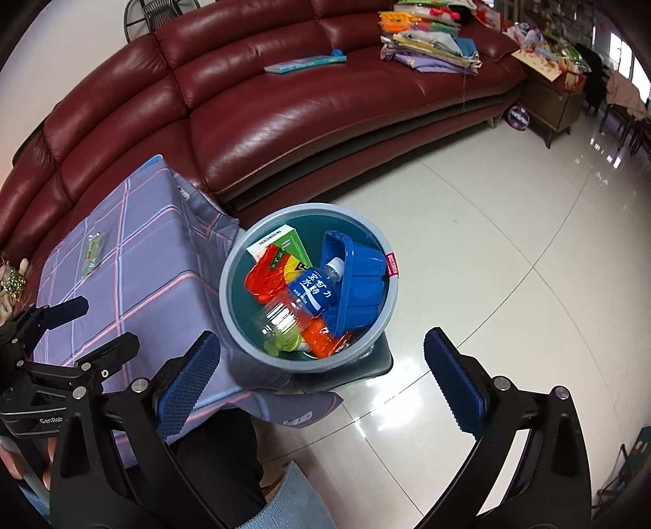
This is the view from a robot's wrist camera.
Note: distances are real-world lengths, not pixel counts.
The Euclidean distance from the spot at (457,433) to the spot at (152,261) measures 79 cm.
Between the spot at (398,237) and the spot at (261,186), the greater distance from the camera belongs to the spot at (398,237).
For the spot at (258,77) versus the spot at (129,217), closer to the camera is the spot at (129,217).
From the lens, the spot at (152,261) is about 30 cm away.
Comparing the spot at (206,374) with the spot at (457,433), the nearer to the camera is the spot at (206,374).
Going straight from the spot at (261,186) to the spot at (129,217) covers 37 cm.
